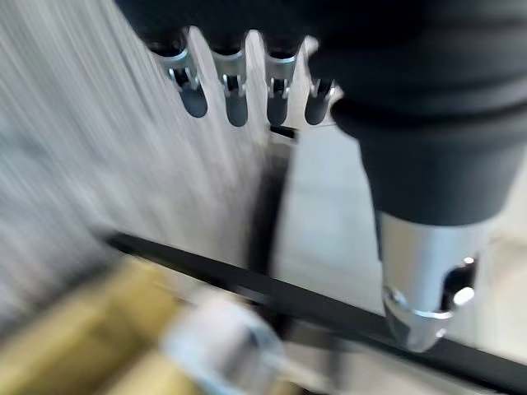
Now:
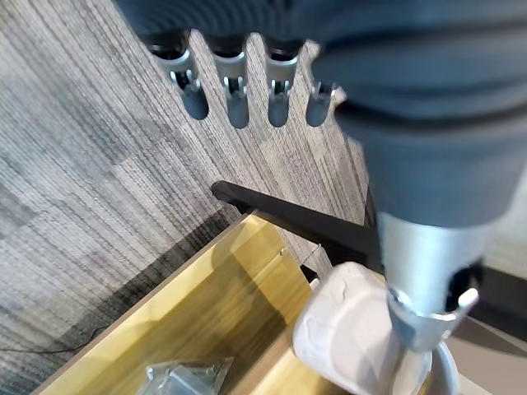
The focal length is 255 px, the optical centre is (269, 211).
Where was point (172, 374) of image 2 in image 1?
out of view
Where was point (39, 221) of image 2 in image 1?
out of view
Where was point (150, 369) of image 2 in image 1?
out of view
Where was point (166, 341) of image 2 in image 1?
out of view
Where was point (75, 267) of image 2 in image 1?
out of view
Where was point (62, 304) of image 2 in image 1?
out of view
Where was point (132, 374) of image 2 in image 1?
out of view
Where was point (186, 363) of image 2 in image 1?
out of view
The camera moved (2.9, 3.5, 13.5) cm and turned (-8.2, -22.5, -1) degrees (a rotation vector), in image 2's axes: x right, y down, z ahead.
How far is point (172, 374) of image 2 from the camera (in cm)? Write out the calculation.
Same point in image 1: out of view, so can't triangulate
Estimated depth: about 33.1 cm
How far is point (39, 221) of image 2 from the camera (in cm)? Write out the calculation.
Same point in image 1: out of view, so can't triangulate
Estimated depth: about 32.1 cm
